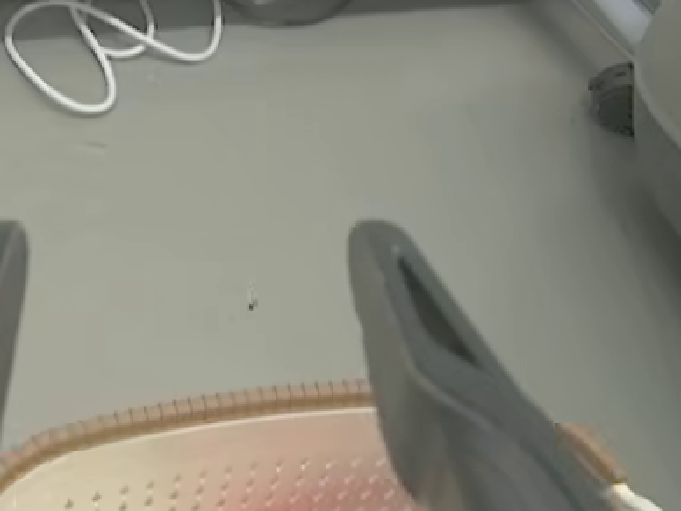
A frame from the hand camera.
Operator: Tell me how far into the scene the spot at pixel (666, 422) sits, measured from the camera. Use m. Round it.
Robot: 0.62
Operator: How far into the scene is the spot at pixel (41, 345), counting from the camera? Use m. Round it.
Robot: 0.55
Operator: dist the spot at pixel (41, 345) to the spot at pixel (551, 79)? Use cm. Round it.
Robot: 54
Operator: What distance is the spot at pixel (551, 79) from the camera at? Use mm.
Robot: 839
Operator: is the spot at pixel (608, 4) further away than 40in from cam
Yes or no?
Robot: No.
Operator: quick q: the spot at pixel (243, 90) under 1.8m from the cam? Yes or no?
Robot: Yes.
